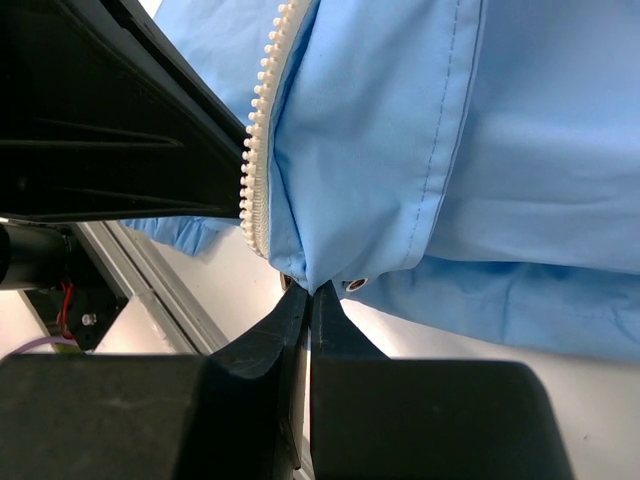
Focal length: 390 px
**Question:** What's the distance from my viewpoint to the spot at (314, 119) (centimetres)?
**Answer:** 12.1

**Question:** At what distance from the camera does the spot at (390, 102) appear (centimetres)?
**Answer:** 11.9

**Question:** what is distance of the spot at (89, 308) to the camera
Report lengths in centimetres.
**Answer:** 37.6

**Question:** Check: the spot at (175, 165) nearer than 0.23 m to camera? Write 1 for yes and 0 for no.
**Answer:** 1

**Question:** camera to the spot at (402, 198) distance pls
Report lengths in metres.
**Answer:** 0.132

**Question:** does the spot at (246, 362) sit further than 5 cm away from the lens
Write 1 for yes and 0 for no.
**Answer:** 1

